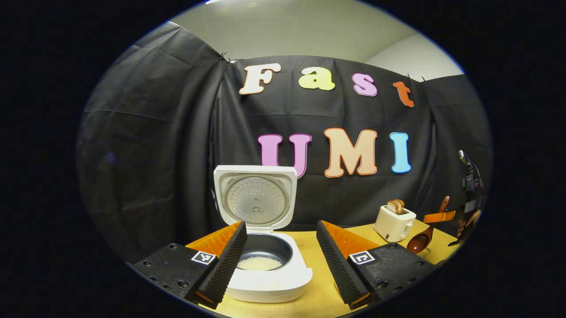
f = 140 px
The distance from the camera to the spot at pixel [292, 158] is 30.2 inches.
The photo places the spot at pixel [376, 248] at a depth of 2.5 inches.
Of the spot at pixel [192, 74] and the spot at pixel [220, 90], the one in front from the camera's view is the spot at pixel [192, 74].
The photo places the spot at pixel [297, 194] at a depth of 29.5 inches.
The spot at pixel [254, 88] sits 32.0 inches from the camera.
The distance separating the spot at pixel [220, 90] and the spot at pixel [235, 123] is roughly 12.0 inches.
